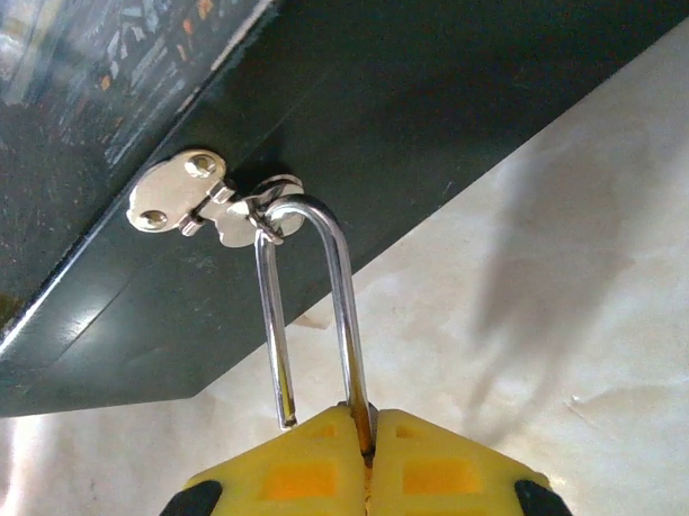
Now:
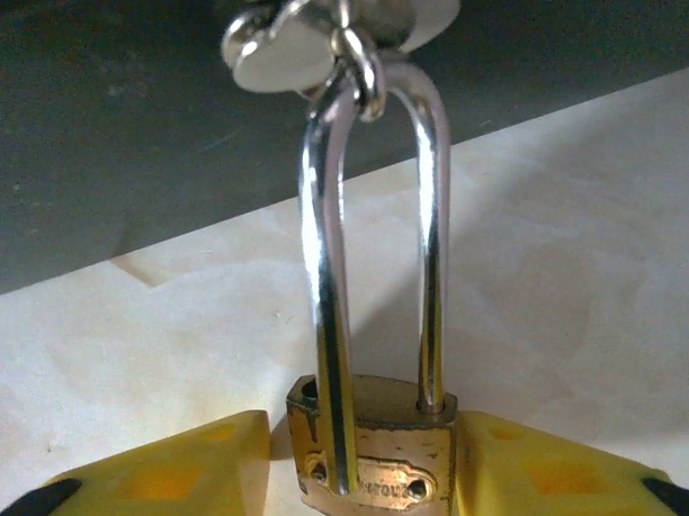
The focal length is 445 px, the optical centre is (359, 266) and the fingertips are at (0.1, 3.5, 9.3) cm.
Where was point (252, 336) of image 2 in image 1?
[387, 331]
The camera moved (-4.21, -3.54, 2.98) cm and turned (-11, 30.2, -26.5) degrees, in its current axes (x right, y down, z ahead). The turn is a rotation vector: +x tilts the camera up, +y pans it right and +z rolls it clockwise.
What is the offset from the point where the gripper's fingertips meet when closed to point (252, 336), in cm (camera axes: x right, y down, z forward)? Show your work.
Same point in image 1: (387, 331)
Lens distortion: small
With the camera's turn undone = (387, 331) rotated by (11, -30.2, 26.5) degrees = (129, 196)
Shift in y = 196 - 336 = -140 px
Pixels from centre = 196 - 266 = -70 px
Depth = (focal length * move down - pixels from centre * move ahead) / shift = (445 * (-3.54) - (-70) * 2.98) / (-140) = (-1575.3 - (-208.6)) / (-140) = -1366.7 / (-140) = 9.8 cm
Right of the camera = (x - centre x) * depth / focal length = (252 - 359) * 9.8 / 445 = -2.4 cm
Down from the camera = (y - centre y) * depth / focal length = (336 - 266) * 9.8 / 445 = 1.5 cm
Offset = (right, down, depth) - fingertips = (-2.4, 1.5, 9.8) - (0.1, 3.5, 9.3) = (-2.5, -2.0, 0.5) cm
Would closing now pinch that exact spot? maybe
